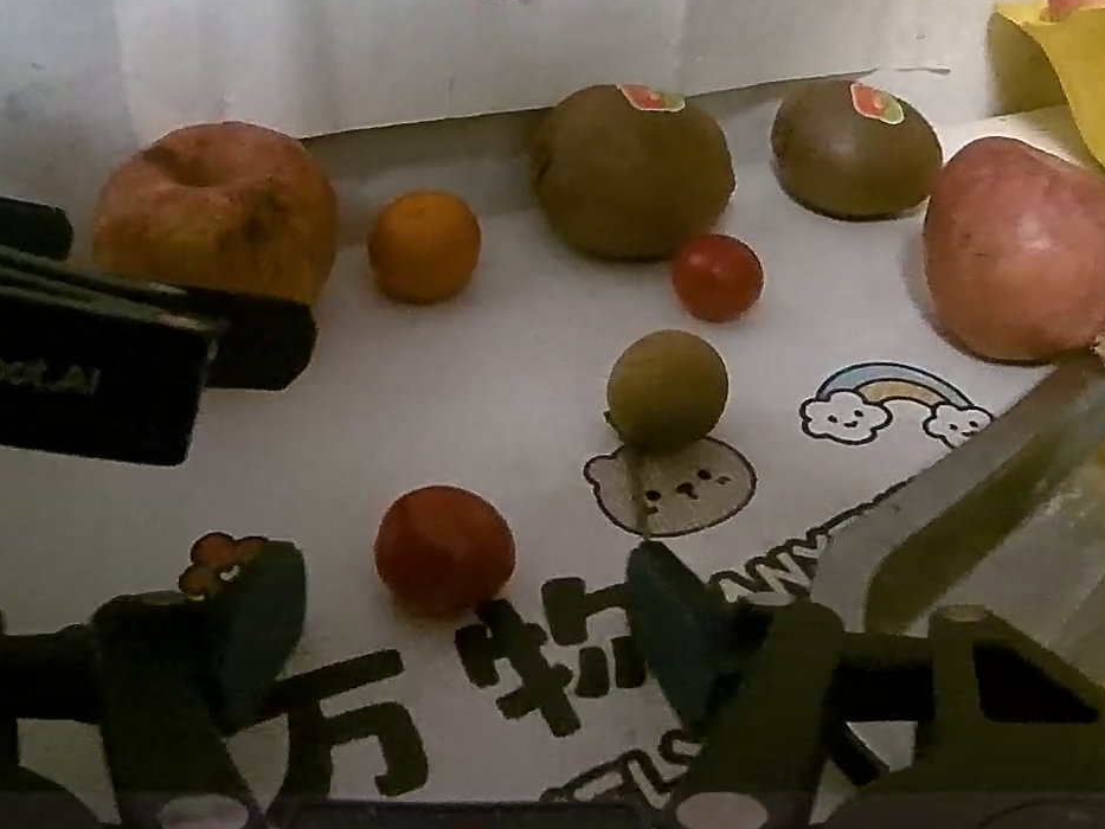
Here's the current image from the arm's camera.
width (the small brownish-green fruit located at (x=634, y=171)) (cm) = 6
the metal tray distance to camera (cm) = 17
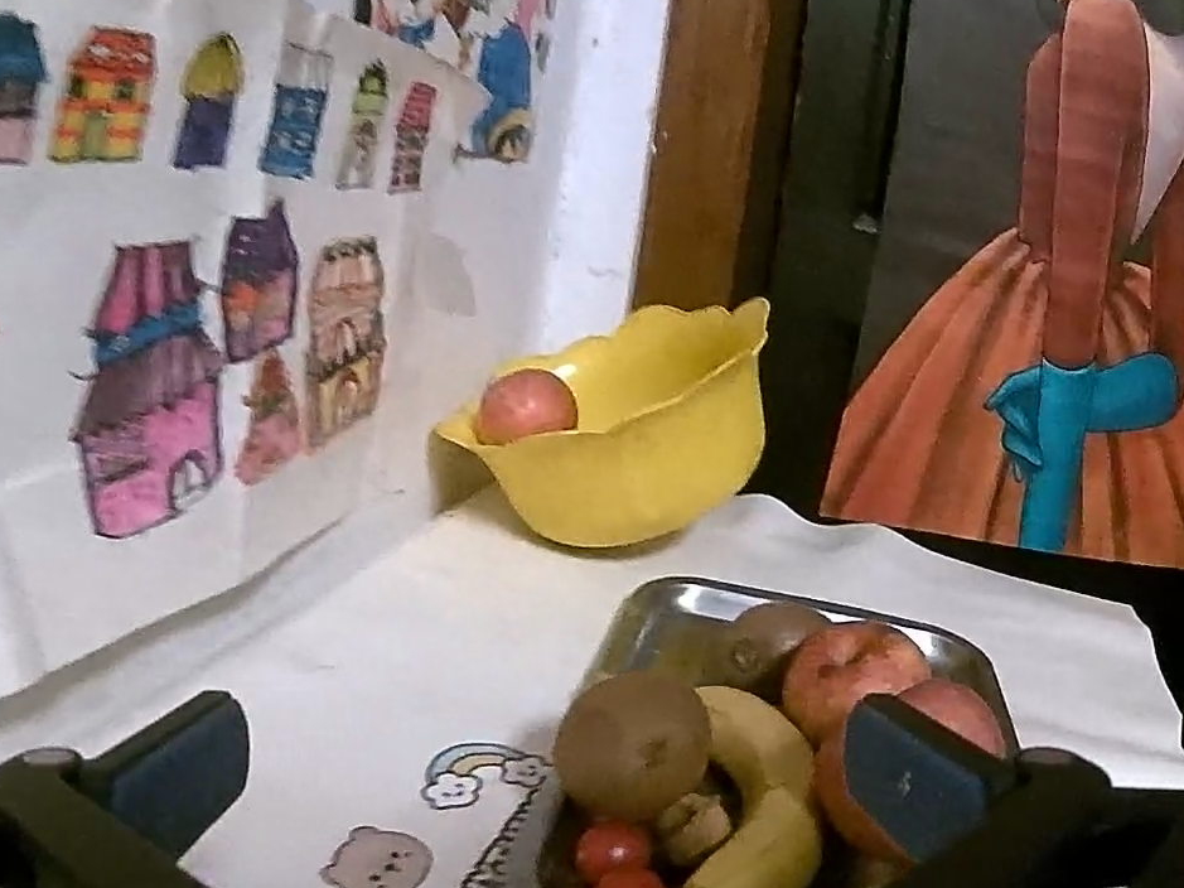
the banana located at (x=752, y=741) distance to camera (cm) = 36
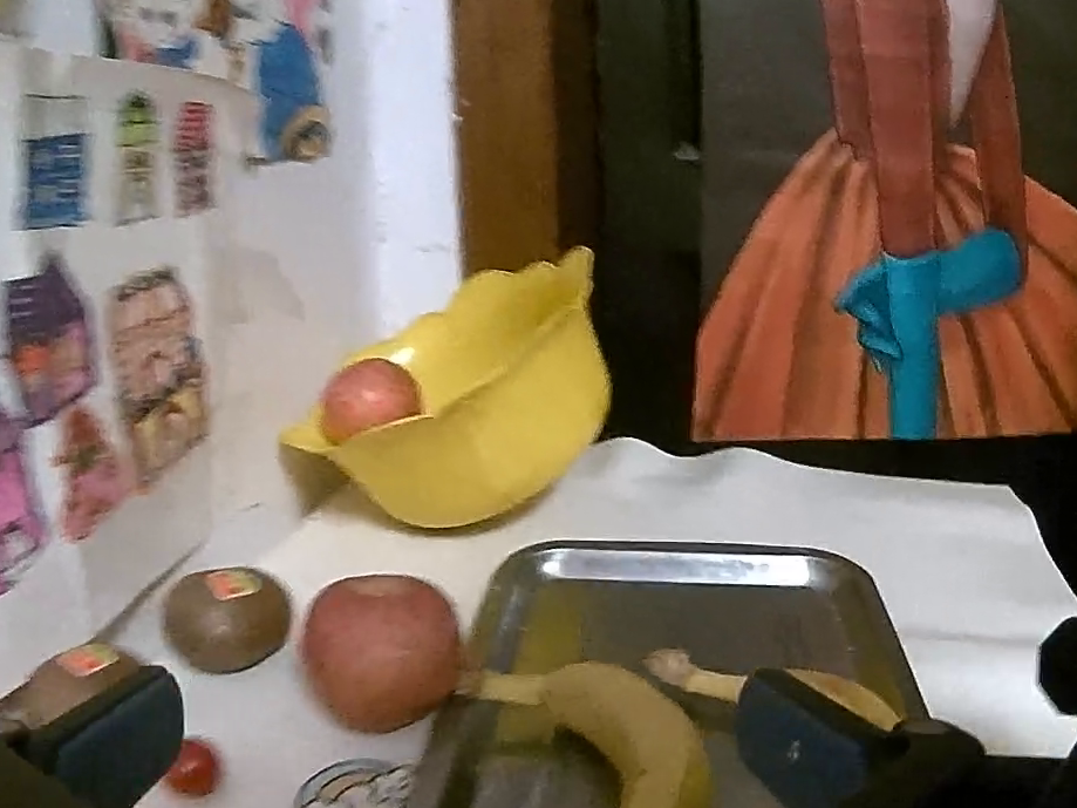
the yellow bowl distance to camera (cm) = 46
